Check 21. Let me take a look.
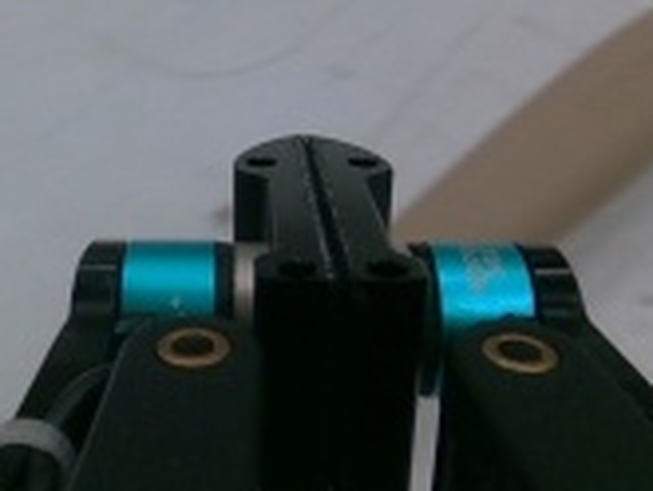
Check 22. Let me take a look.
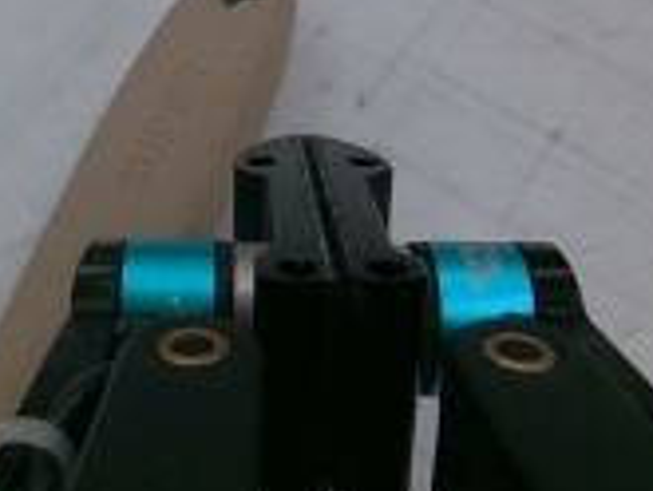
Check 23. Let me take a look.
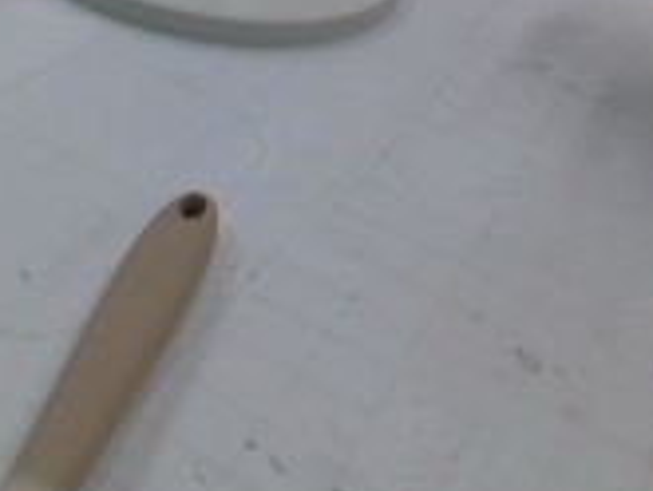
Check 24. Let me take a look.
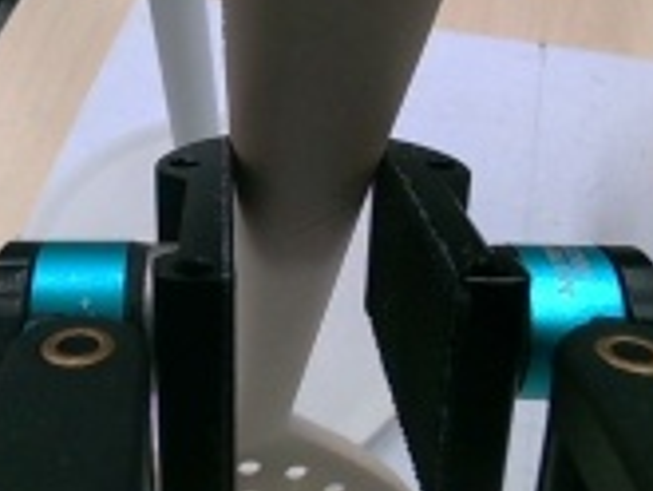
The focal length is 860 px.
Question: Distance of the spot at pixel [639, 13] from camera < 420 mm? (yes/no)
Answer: No.

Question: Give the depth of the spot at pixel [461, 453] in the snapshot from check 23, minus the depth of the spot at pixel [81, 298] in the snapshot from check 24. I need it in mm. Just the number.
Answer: 164

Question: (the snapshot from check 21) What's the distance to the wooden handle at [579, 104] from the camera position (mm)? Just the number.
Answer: 166

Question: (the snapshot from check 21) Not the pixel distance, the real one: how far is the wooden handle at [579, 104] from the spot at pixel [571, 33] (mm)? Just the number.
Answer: 28

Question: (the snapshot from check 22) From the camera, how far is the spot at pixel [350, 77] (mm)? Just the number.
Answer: 150

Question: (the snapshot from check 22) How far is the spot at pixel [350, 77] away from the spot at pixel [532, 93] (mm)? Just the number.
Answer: 32

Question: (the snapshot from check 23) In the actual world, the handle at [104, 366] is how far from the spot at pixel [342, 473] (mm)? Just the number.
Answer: 66

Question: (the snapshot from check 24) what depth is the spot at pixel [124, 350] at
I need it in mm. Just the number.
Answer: 67

